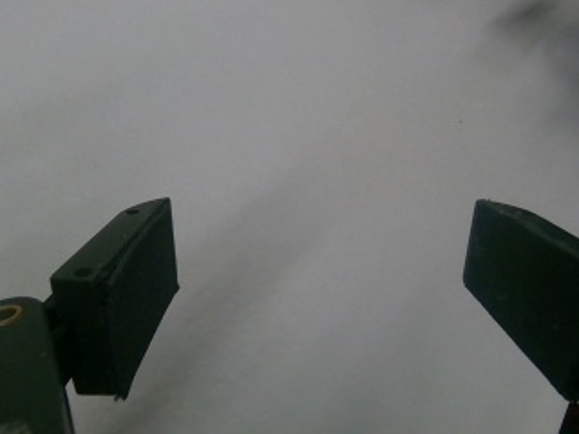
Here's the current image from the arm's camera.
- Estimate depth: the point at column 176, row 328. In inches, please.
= 5.5
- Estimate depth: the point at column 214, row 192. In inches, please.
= 6.5
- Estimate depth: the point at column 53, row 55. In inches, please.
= 6.6
